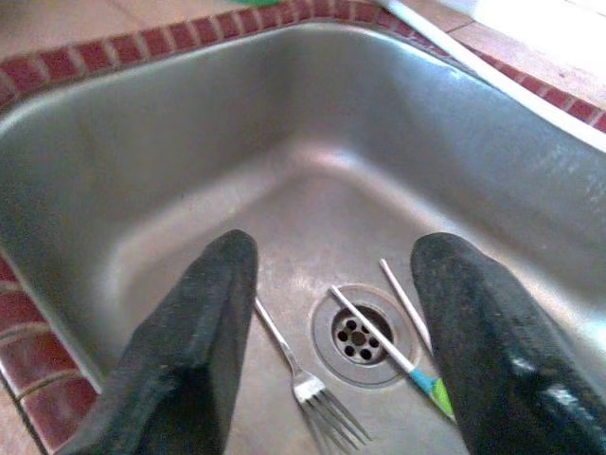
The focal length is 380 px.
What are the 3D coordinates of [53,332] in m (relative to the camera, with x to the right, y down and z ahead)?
(-0.079, 0.035, 0.118)

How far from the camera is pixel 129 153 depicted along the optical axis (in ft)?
0.856

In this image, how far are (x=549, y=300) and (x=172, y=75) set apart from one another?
0.352 metres

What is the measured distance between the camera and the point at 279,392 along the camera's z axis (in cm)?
27.3

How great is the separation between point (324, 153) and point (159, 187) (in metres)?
0.176

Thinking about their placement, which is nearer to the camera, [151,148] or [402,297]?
[151,148]

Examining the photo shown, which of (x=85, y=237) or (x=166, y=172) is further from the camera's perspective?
(x=166, y=172)

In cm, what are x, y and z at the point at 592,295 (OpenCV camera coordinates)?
(23.3, 6.0, 30.4)

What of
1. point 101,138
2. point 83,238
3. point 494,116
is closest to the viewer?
point 101,138

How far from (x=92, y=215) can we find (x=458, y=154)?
0.295 m

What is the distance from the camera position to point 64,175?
0.742 ft

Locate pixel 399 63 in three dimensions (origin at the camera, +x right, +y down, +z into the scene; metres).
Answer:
(0.082, -0.136, 0.324)

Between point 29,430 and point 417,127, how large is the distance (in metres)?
0.332

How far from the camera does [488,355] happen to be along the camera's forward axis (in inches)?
2.46

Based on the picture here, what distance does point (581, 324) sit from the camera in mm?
311

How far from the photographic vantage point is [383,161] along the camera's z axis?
1.268 feet

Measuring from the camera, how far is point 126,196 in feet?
0.919

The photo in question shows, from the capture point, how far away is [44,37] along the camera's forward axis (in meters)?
0.216

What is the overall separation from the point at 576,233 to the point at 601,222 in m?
0.020

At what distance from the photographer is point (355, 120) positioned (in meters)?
0.373

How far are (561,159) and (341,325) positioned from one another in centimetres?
20.7

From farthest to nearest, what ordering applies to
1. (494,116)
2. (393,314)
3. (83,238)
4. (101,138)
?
(393,314), (494,116), (83,238), (101,138)

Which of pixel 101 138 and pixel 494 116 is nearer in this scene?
pixel 101 138
